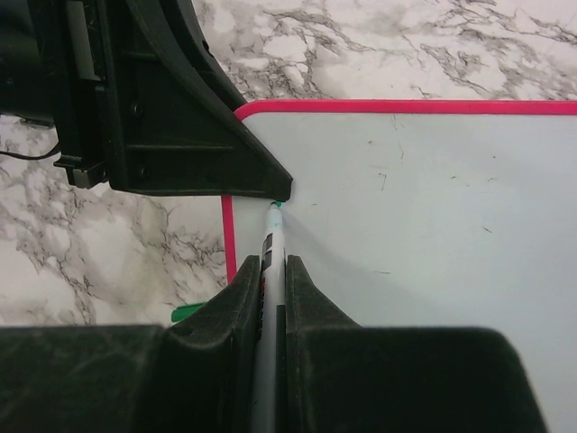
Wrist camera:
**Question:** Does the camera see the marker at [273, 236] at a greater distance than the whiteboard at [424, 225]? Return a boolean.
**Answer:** False

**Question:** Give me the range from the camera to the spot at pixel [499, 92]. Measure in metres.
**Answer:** It's 0.369 metres away.

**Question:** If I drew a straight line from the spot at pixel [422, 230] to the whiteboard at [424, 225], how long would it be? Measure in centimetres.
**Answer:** Looks like 0.3 centimetres.

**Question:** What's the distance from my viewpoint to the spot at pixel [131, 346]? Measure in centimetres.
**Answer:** 3.4 centimetres or so.

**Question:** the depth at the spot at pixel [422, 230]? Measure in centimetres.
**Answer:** Looks like 18.2 centimetres.

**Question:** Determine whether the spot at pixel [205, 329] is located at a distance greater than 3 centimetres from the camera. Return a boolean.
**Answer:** True

